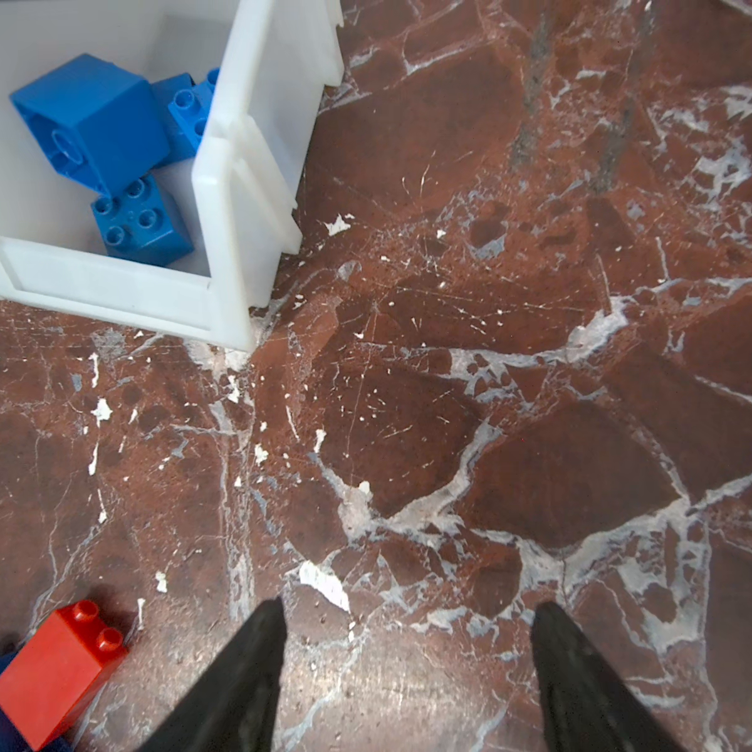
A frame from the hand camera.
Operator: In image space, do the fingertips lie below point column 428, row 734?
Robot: No
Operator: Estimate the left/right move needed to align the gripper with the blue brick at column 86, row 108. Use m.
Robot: Left 0.129 meters
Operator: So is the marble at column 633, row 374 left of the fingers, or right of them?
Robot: Right
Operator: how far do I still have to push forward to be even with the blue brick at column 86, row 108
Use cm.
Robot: 13.1 centimeters
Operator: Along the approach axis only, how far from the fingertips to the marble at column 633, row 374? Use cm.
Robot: 11.0 centimeters
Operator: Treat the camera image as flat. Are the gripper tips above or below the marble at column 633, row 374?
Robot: Below
